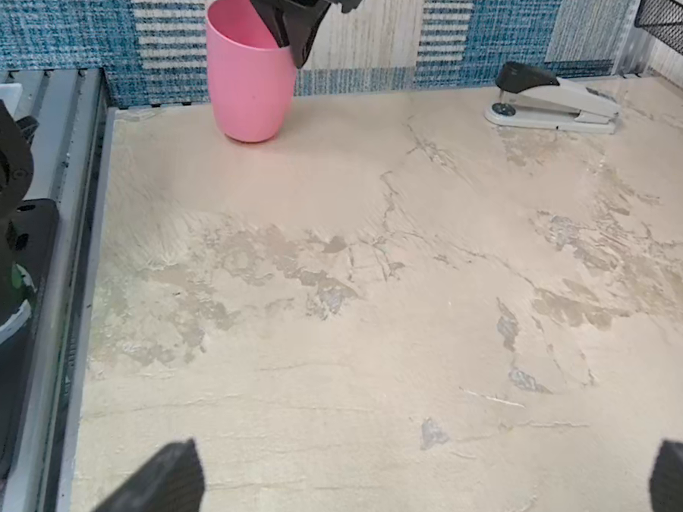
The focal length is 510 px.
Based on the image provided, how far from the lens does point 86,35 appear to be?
0.560 m

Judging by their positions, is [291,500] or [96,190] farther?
[96,190]

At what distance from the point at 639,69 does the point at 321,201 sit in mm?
595

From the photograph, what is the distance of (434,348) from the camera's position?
33.9 cm

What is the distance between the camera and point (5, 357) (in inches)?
12.69

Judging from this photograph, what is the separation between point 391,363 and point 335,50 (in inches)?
16.62

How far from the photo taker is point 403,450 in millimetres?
295

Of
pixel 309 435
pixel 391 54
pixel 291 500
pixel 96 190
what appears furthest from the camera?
pixel 391 54

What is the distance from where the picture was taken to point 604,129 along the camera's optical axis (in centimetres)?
54.1

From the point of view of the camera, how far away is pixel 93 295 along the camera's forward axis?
36.7 centimetres

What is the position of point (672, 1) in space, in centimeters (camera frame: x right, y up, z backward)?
(46.4, 33.2, -62.0)

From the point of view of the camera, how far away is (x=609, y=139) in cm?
53.5

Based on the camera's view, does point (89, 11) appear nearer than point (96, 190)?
No

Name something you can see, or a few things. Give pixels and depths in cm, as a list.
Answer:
- opaque pink cup (250, 79): 43.4 cm

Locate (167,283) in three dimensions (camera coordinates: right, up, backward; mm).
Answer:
(-113, -14, -374)

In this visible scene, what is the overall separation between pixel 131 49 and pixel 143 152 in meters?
0.171

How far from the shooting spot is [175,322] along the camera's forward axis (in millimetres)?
352

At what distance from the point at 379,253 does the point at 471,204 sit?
0.106m
